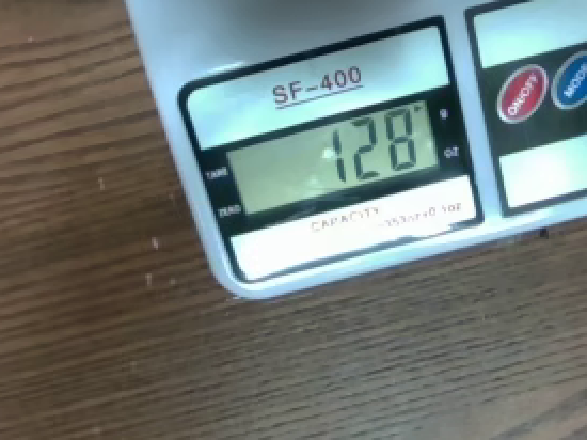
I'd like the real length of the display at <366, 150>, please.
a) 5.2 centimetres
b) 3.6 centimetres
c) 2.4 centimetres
a) 5.2 centimetres
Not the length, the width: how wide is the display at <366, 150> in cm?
1.8 centimetres
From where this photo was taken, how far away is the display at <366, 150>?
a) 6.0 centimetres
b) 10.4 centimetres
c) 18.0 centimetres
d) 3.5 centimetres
c) 18.0 centimetres
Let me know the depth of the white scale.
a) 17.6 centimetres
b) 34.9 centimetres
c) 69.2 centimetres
a) 17.6 centimetres
